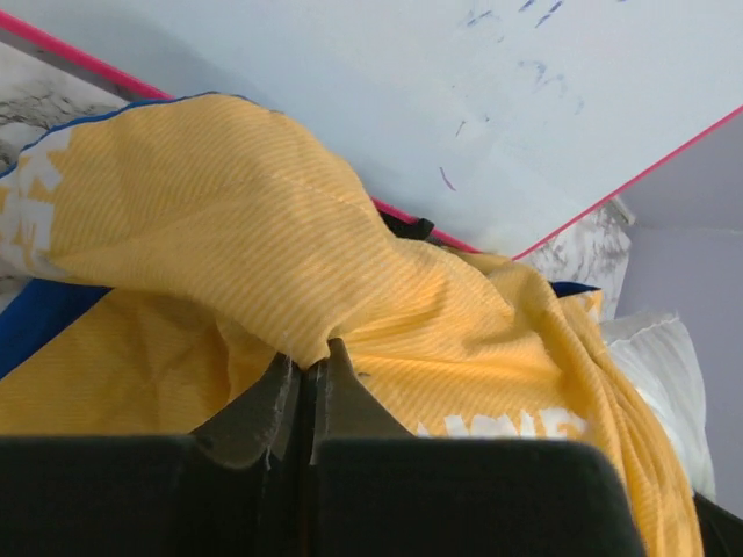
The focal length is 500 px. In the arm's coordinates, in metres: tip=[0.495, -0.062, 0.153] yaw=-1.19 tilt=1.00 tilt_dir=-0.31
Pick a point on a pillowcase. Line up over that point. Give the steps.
Pillowcase: pixel (5, 348)
Spot straight below the gripper: (126, 291)
Error right in the picture ≈ -0.053 m
Error up in the picture ≈ -0.017 m
Picture right, in the arm's axes = (cos(yaw), sin(yaw)) = (cos(-1.19), sin(-1.19)) = (0.372, -0.928)
Picture up, in the arm's axes = (-sin(yaw), cos(yaw)) = (0.928, 0.372)
Move = error right × picture right + error up × picture up = -0.053 × (0.372, -0.928) + (-0.017) × (0.928, 0.372) = (-0.035, 0.043) m
New position = tip + move = (0.495, -0.062) + (-0.035, 0.043) = (0.460, -0.019) m
Length of the move = √((-0.035)² + 0.043²) = 0.055 m
Already lined up (within 0.02 m)? 0.055 ≥ 0.02, so no
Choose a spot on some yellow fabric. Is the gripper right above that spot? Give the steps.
Yellow fabric: pixel (310, 355)
Spot straight below the gripper: (126, 291)
Error right in the picture ≈ -0.021 m, ignoring height (the point only appears right of the landing spot because of the viewpoint)
Error up in the picture ≈ 0.007 m, ignoring height (the point only appears below the landing spot because of the viewpoint)
Picture right, in the arm's axes = (cos(yaw), sin(yaw)) = (cos(-1.19), sin(-1.19)) = (0.372, -0.928)
Picture up, in the arm's axes = (-sin(yaw), cos(yaw)) = (0.928, 0.372)
Move = error right × picture right + error up × picture up = -0.021 × (0.372, -0.928) + 0.007 × (0.928, 0.372) = (-0.001, 0.022) m
New position = tip + move = (0.495, -0.062) + (-0.001, 0.022) = (0.494, -0.040) m
Length of the move = √((-0.001)² + 0.022²) = 0.022 m
Lined up (within 0.02 m)? 0.022 ≥ 0.02, so no
